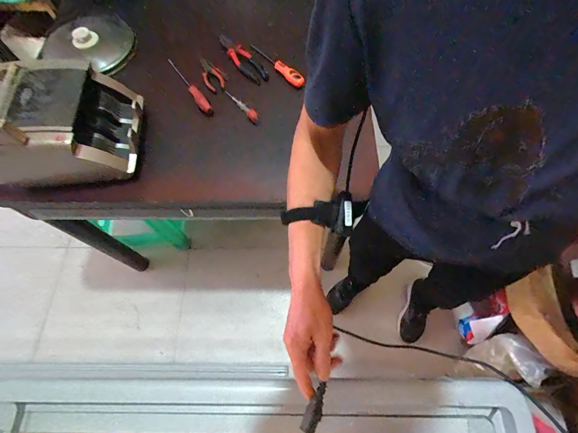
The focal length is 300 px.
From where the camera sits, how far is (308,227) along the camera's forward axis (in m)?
0.442

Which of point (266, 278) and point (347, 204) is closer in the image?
point (347, 204)

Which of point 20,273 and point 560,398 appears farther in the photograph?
point 20,273

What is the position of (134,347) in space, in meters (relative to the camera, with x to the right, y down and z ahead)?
(-0.606, 0.515, 1.193)

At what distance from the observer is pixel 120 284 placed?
1.287 metres

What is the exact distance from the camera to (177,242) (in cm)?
135.6

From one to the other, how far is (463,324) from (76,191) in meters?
1.395

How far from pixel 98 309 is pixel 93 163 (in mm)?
870

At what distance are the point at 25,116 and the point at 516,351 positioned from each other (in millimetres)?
1372

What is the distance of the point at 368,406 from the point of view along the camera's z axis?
1.671ft

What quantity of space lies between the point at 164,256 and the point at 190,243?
4.77 inches

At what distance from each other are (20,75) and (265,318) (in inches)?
43.45

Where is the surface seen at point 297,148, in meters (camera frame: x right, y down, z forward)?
(0.013, -0.100, 0.449)

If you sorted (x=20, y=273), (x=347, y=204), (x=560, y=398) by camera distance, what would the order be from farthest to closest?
(x=20, y=273) → (x=560, y=398) → (x=347, y=204)

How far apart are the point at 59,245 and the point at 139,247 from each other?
1.357 ft

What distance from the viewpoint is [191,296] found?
4.470 ft

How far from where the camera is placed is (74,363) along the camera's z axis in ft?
3.626

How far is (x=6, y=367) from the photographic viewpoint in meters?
1.034

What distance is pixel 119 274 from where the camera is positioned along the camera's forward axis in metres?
1.266

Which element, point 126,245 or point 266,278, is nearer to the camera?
point 126,245

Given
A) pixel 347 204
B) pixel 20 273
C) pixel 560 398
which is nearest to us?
pixel 347 204

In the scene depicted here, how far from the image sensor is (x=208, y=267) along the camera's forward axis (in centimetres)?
142.8

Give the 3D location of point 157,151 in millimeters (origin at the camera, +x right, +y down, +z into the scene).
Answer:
(-329, -161, 756)
